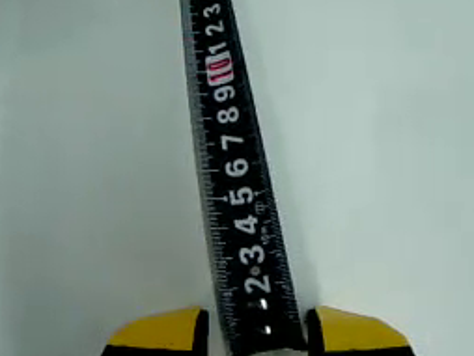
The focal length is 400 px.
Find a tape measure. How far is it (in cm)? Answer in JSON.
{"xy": [252, 280], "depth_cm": 11.9}
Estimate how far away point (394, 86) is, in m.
0.16
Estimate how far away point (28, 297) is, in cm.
12.7
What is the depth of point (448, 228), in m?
0.14
